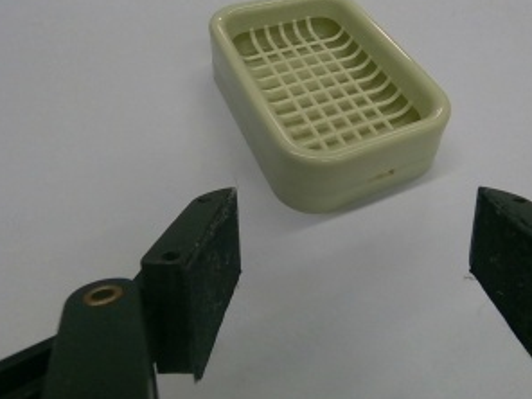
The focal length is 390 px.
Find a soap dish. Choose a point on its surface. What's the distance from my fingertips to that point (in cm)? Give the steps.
Where the fingertips would meet: pixel (347, 218), depth ≈ 11.4 cm
Soap dish: pixel (338, 106), depth ≈ 19.0 cm
Forward = object depth - fingertip depth = 19.0 - 11.4 = 7.6 cm
Right of the fingertips ≈ 0.2 cm
Down from the fingertips ≈ -4.9 cm
Straight-line distance = √(forward² + right² + down²) = √(7.6² + 0.2² + (-4.9)²) = 9.0 cm
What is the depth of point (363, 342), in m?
0.14
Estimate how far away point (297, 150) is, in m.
0.15
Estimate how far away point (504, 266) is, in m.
0.09
